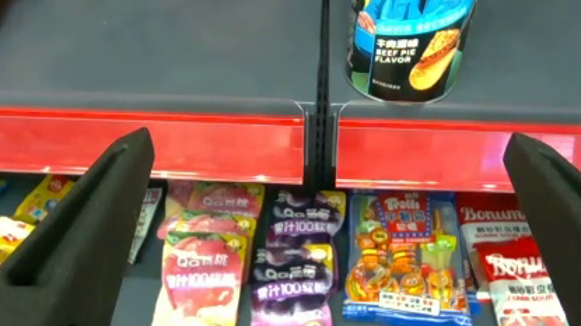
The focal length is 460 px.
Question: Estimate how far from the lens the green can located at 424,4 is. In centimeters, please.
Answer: About 20.9 cm

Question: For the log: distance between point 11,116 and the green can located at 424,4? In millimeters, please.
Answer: About 238 mm

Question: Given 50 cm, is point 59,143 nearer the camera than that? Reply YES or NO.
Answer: YES

